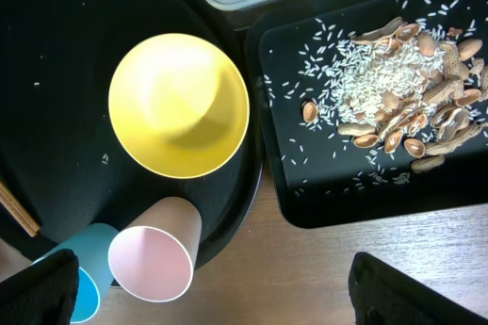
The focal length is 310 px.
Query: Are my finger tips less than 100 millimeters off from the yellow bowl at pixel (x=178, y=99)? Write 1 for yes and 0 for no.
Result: 0
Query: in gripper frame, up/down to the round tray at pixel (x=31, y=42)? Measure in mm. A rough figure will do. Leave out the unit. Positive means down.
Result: -47
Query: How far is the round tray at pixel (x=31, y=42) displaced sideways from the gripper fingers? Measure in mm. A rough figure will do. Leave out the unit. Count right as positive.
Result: -185
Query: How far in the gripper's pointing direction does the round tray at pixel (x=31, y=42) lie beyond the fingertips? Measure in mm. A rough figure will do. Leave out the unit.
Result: 254
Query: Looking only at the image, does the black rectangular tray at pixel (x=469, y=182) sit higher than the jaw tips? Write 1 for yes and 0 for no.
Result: 1
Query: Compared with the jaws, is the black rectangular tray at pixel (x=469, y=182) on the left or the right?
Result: right
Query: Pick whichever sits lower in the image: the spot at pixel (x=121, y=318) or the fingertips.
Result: the spot at pixel (x=121, y=318)
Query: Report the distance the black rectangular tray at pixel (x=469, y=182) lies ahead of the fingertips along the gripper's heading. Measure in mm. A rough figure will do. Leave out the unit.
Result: 166
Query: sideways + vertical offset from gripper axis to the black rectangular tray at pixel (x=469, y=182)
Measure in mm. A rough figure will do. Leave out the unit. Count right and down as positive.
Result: 229, 63
